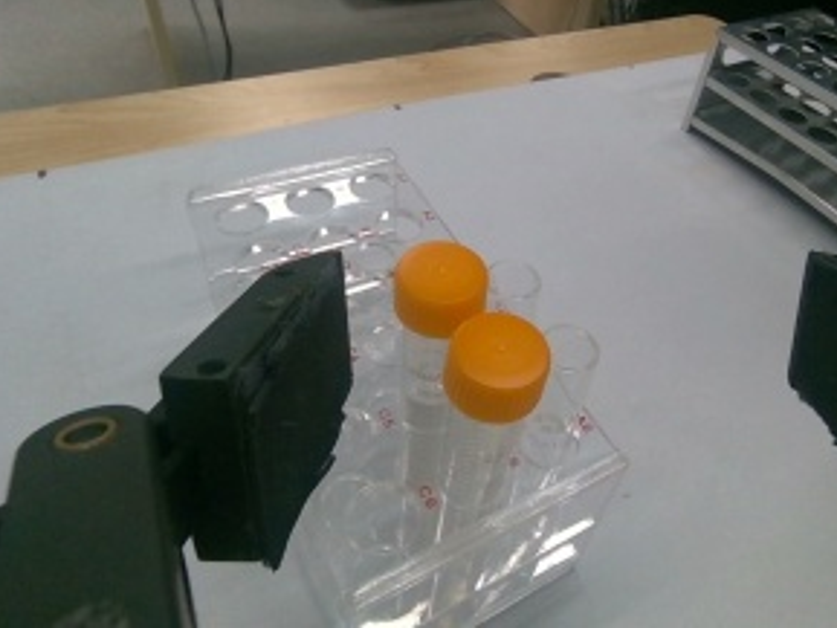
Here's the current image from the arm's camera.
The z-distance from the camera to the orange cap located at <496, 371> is 12.1cm.
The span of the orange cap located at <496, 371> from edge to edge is 2.0cm.
